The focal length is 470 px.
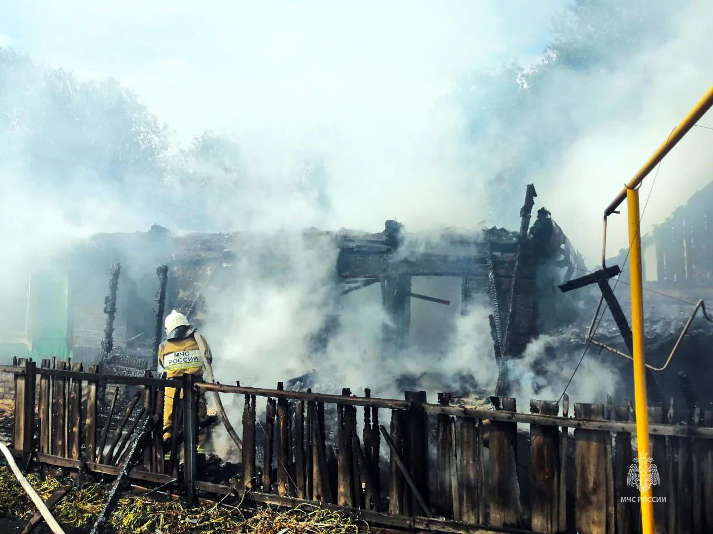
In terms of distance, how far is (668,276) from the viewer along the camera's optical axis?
30.8m

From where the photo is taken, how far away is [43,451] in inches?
239

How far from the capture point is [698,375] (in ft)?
35.5

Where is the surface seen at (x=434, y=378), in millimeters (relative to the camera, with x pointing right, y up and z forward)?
(2121, -3048, 12914)

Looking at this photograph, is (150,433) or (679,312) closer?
(150,433)

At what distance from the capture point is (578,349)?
1266 cm

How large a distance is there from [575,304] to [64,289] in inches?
772

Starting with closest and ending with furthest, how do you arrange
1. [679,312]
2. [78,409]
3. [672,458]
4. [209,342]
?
[672,458] < [78,409] < [679,312] < [209,342]

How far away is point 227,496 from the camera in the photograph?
4.98 m

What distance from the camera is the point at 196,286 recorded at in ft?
53.6

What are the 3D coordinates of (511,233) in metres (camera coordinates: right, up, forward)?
(4.85, 1.04, 14.78)

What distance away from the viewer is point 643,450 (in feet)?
11.3

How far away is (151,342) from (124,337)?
1597 millimetres

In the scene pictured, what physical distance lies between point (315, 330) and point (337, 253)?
2523mm

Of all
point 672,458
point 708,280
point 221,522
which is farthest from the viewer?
point 708,280

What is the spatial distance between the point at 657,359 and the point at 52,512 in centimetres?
1188

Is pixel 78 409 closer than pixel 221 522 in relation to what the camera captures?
No

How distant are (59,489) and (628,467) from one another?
596 cm

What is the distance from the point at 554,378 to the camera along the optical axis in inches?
482

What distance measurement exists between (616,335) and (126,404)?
12.5 metres

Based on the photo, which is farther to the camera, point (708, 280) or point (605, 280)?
point (708, 280)

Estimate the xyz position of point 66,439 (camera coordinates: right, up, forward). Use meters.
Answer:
(-3.63, -2.16, 5.91)

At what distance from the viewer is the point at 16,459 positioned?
6168mm
